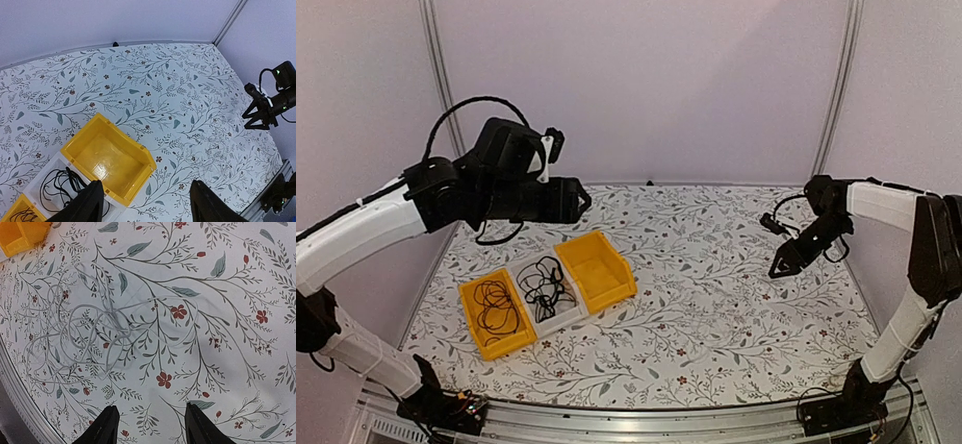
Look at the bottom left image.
Query: distance from camera to the point at [280, 324]? [millimetres] Answer in a sentence.
Result: In this image, the depth of the point at [280, 324] is roughly 128 mm.
Query: Check whether the distance from the camera to the point at [176, 231] is below 70 mm.
Result: no
Query: I'm wondering how far the point at [173, 383] is from the point at [73, 238]. [millimetres] Answer in a sentence.
Result: From the point at [73, 238] to the point at [173, 383] it is 254 mm.
Query: How far away from the viewer does the point at [57, 410] sit? [millimetres] Answer in a sentence.
Result: The camera sees the point at [57, 410] at a depth of 230 mm.
